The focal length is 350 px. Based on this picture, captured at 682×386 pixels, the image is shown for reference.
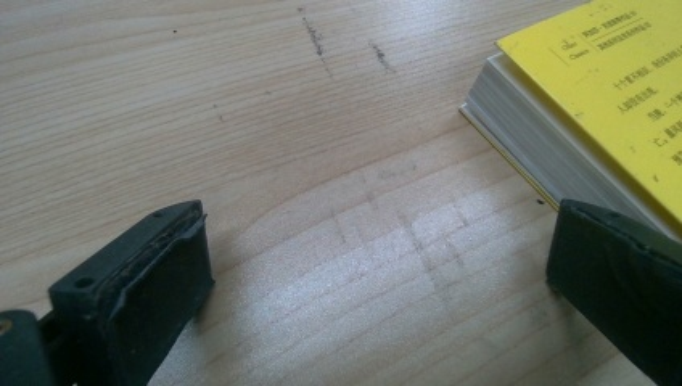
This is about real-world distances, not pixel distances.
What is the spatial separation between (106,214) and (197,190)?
0.028 meters

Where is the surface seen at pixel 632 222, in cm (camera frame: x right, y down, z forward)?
(6.0, 0.6, 7.1)

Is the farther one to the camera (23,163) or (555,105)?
(23,163)

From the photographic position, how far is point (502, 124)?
0.356 ft

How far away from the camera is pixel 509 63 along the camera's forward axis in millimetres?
99

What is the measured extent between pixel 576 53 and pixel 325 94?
0.078m

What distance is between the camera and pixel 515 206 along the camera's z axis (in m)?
0.106

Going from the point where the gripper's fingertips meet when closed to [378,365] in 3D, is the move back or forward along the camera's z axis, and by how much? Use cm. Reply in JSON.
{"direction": "back", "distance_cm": 2.6}

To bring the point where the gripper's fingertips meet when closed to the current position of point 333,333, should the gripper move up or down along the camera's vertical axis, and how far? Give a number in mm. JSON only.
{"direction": "down", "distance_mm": 29}

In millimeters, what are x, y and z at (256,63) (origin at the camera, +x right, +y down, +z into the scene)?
(-33, -50, 134)

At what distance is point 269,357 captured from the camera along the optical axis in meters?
0.089

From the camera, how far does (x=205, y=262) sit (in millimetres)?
82

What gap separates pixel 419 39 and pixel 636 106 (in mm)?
77

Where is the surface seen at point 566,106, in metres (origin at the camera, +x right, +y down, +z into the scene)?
(0.059, -0.023, 0.091)

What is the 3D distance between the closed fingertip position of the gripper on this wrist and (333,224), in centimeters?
1.5

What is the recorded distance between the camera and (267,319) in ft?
0.304

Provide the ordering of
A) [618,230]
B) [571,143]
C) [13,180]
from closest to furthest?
1. [618,230]
2. [571,143]
3. [13,180]

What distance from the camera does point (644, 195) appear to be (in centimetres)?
8.3

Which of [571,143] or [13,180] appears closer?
[571,143]

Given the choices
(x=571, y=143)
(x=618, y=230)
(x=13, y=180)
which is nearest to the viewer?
(x=618, y=230)

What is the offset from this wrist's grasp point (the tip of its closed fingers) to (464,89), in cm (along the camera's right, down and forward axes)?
(3.5, -4.5, 1.4)

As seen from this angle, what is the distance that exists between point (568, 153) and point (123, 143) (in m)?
0.138

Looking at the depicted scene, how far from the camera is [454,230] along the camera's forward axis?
0.339ft

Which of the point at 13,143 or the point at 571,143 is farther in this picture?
the point at 13,143

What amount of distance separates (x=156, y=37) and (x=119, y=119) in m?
0.042

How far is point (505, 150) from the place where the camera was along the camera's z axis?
0.113 m

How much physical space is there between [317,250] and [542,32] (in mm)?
92
